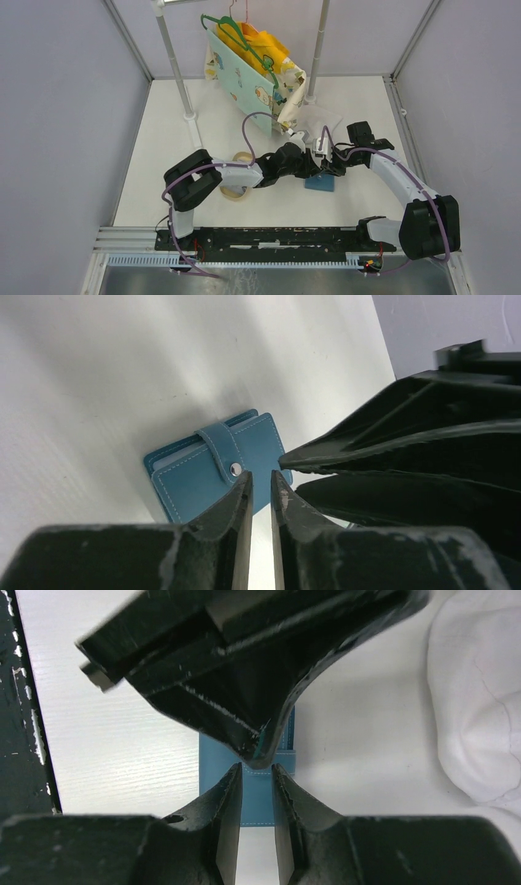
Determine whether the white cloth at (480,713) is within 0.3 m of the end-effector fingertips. yes
